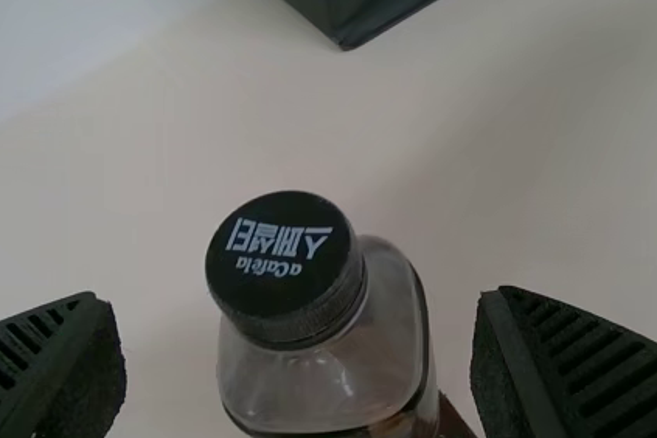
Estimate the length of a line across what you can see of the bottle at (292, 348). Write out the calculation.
True size ≈ 6.4 cm
Opposite edges: (217, 356), (429, 334)
Apparent size = √((429 - 217)² + (356 - 334)²) = 213 px
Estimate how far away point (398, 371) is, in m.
0.174
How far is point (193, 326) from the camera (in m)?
0.342
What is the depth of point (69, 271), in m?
0.382
